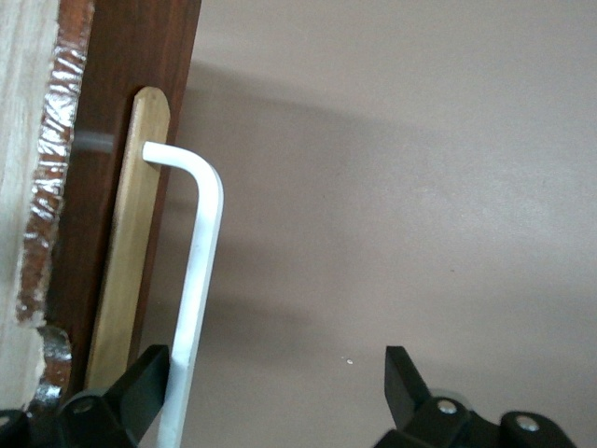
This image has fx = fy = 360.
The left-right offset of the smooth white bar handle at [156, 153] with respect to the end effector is 1.7 inches left.
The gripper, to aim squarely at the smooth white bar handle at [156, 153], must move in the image up.
